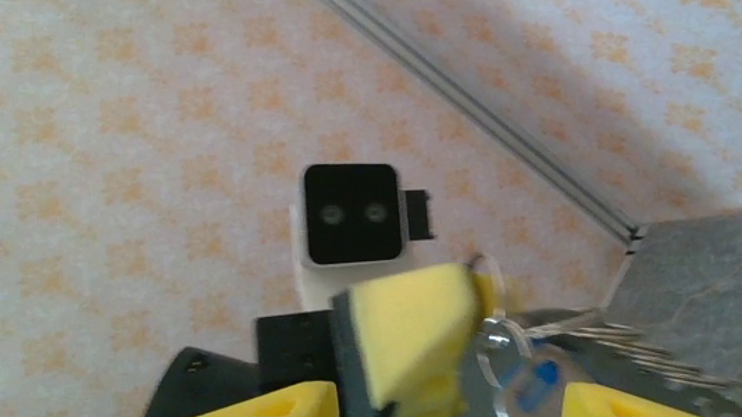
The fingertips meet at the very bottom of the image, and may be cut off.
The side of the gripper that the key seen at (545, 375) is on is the right.
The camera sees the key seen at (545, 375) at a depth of 12.8 centimetres.
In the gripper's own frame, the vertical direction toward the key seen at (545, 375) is down.
